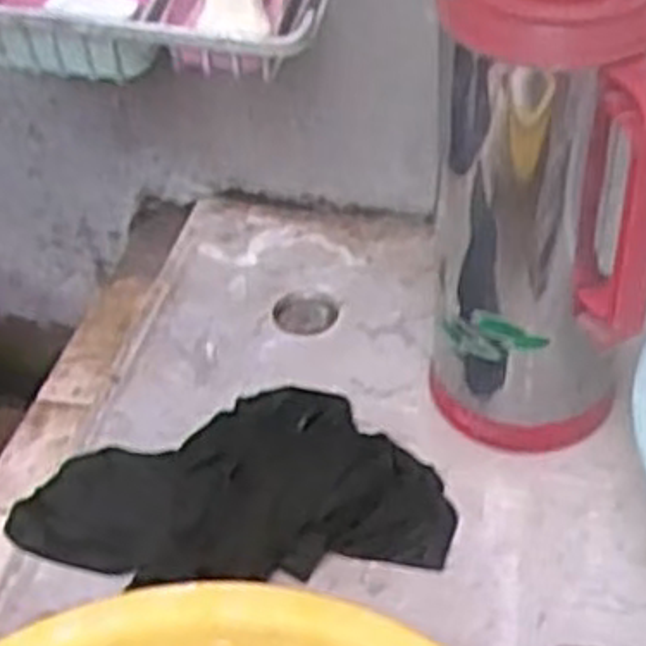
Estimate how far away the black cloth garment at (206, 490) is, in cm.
70.6
